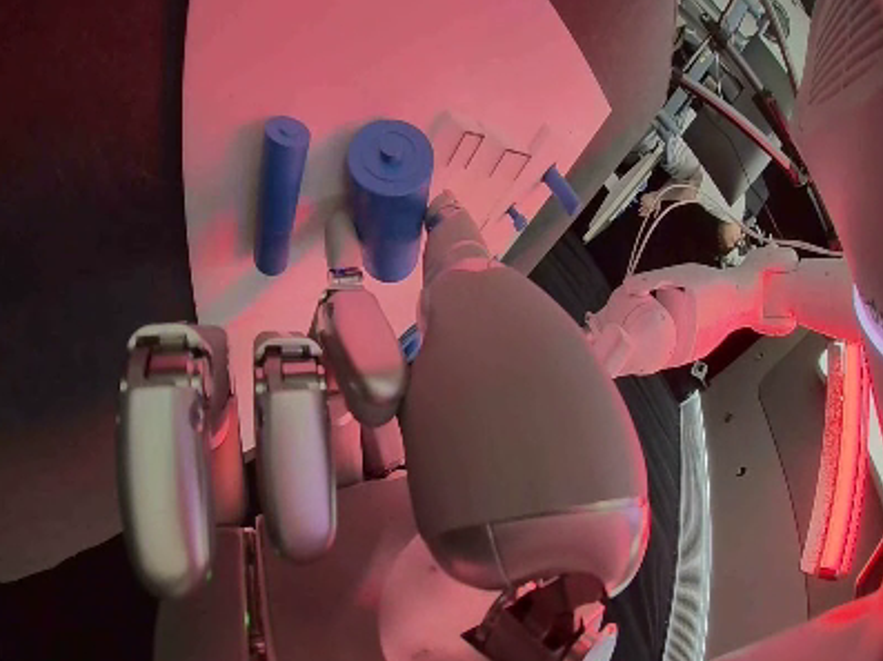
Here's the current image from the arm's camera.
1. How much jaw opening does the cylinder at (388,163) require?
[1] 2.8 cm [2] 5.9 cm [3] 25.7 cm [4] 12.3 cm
1
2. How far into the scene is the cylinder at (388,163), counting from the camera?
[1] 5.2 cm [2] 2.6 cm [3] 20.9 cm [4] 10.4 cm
4
